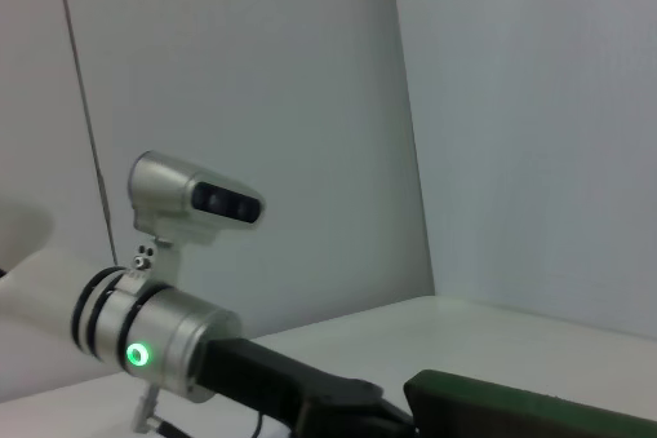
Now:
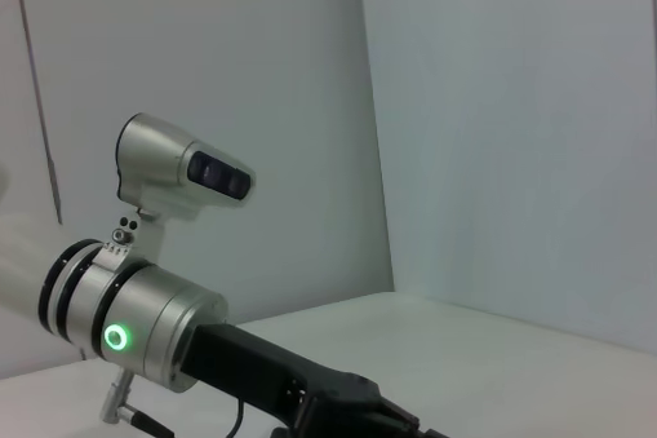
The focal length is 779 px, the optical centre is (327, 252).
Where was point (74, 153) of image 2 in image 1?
[120, 164]
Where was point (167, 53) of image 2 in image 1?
[208, 65]
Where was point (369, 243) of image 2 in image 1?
[408, 247]
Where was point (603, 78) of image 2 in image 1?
[643, 76]
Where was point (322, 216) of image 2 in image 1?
[360, 221]
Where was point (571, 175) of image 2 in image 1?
[612, 173]
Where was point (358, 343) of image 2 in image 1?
[401, 345]
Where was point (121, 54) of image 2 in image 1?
[164, 68]
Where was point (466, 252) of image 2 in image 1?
[507, 254]
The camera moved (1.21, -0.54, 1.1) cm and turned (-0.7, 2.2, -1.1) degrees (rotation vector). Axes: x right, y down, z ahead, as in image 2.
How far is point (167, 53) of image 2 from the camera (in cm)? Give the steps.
Same point in image 1: (208, 65)
Lens distortion: small
Corrected for the turn = (208, 65) rotated by (0.7, -2.2, 1.1) degrees = (181, 51)
Parallax in x = 181 - 167 = 14 px
Pixels from centre = 181 - 327 = -146 px
Depth = (focal length · move right - pixels from centre · move ahead) / parallax = (779 · 1.21 - (-146) · 1.1) / 14 = (942.59 - (-160.6)) / 14 = 1103.19 / 14 = 78.8 cm
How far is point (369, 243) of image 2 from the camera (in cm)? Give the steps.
Same point in image 1: (408, 247)
Lens distortion: small
Corrected for the turn = (408, 247) rotated by (0.7, -2.2, 1.1) degrees = (378, 239)
Parallax in x = 378 - 369 = 9 px, too small to triangulate
Depth by eye ≈ 97.0 cm
